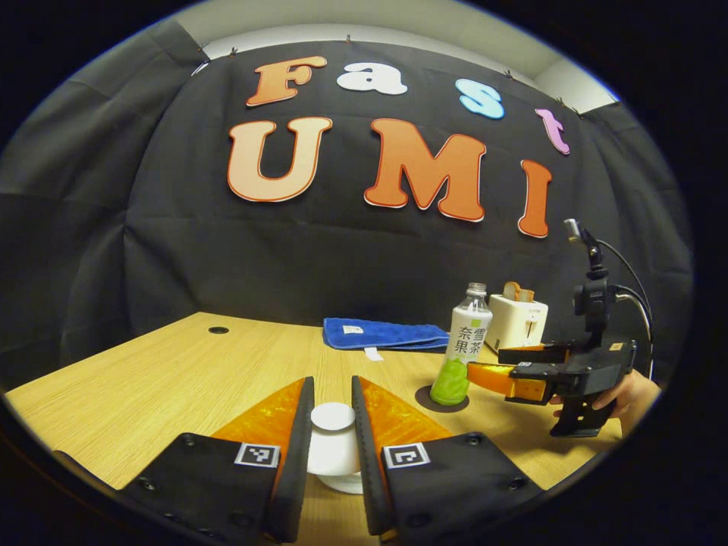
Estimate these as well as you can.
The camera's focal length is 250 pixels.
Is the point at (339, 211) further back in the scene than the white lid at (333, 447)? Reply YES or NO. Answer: YES.
